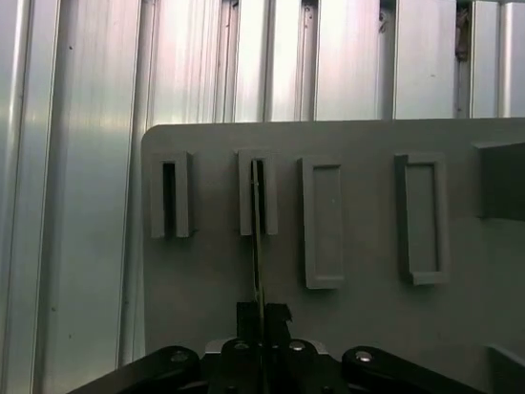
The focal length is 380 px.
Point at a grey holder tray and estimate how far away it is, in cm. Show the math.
Position in the image: (387, 255)
Opposite edges: (341, 122), (341, 354)
Apparent span = 354 - 122 = 232 px
True span ~ 10.8 cm
Distance from the camera = focal length * true span / apparent span = 380 * 10.8 / 232 = 17.7 cm
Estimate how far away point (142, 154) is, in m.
0.178
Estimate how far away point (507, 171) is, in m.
0.164
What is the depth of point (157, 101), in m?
0.185
